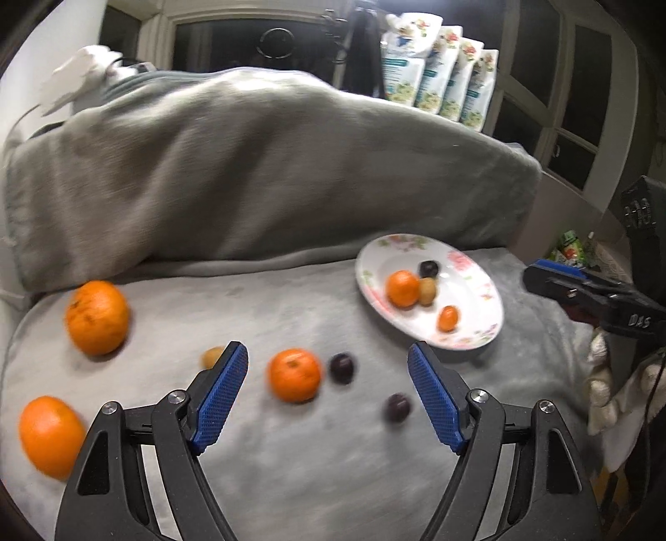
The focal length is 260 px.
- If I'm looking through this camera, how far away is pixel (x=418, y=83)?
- 337 mm
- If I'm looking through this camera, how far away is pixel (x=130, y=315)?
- 200 mm
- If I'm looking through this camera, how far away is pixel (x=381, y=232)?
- 326 mm
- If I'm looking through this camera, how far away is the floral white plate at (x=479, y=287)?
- 282 mm
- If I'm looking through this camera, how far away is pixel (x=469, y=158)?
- 277 mm
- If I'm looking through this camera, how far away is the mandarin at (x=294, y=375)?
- 167 mm
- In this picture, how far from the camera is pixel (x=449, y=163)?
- 276 mm
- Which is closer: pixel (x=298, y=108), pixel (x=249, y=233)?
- pixel (x=298, y=108)
